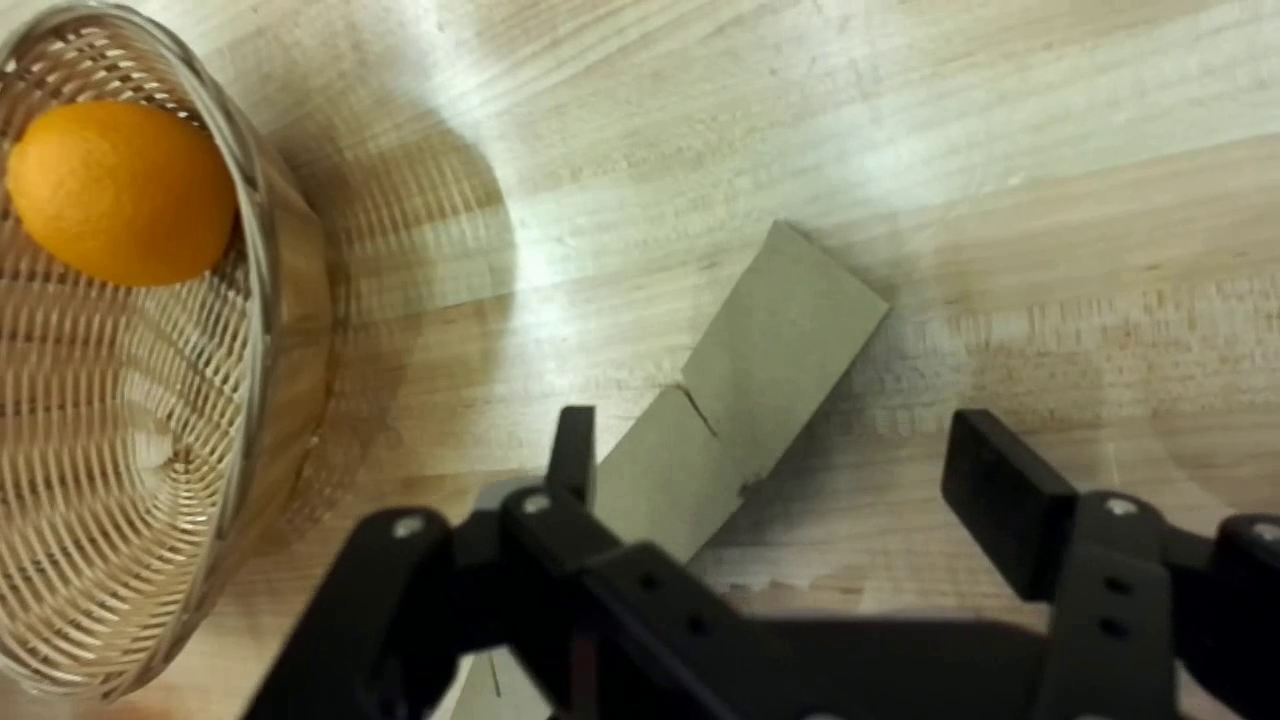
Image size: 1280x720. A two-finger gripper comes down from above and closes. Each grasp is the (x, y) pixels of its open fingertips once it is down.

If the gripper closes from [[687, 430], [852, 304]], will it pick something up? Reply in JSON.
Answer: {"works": false, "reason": "too_narrow"}

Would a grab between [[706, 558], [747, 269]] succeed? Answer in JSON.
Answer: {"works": false, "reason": "finger_hits_object"}

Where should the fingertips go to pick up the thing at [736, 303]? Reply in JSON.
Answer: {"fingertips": [[664, 334], [833, 467]]}

